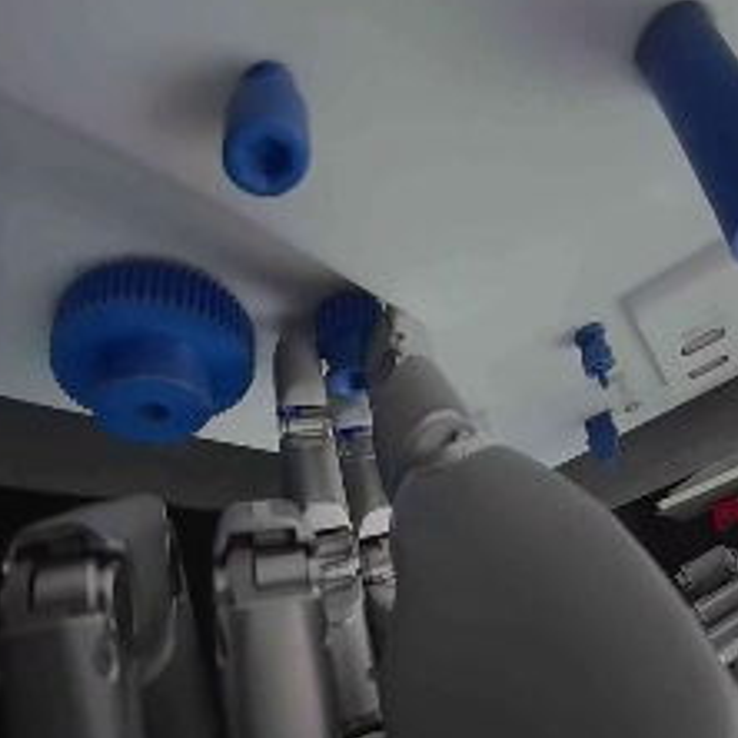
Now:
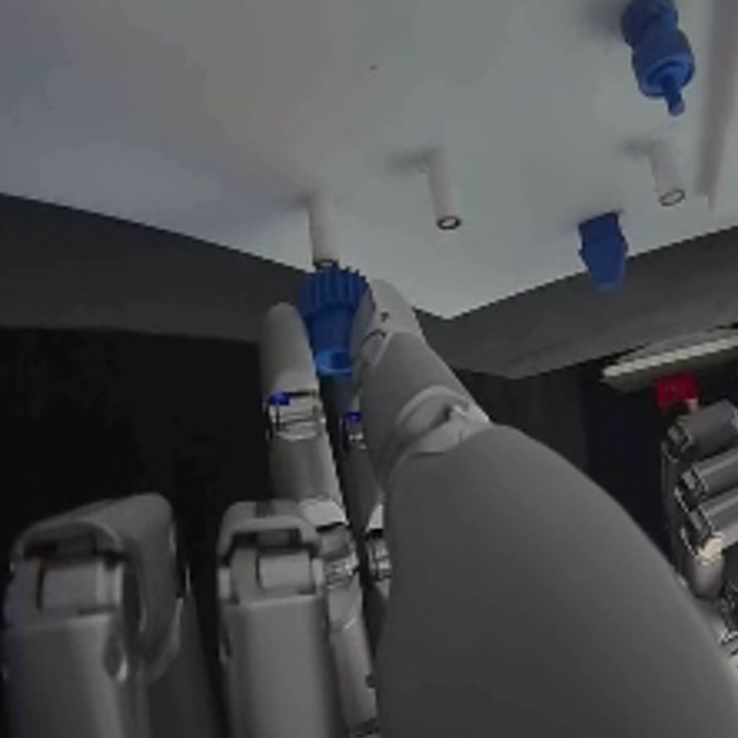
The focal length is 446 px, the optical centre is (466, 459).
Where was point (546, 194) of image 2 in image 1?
[556, 410]
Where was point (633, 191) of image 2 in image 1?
[615, 394]
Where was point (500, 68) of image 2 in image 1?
[512, 367]
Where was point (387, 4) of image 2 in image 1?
[452, 359]
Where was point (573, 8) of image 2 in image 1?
[545, 336]
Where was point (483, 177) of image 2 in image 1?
[513, 412]
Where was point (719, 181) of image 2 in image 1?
[669, 377]
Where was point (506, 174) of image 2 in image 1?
[527, 408]
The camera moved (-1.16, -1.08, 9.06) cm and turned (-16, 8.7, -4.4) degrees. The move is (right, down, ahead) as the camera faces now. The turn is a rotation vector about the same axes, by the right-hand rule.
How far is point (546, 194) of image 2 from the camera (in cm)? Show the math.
Match in image 1: (556, 410)
Lens distortion: too large to triangulate
Depth by eye ≈ 15.6 cm
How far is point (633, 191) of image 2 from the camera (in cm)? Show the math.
Match in image 1: (615, 394)
Lens distortion: too large to triangulate
Depth by eye ≈ 16.0 cm
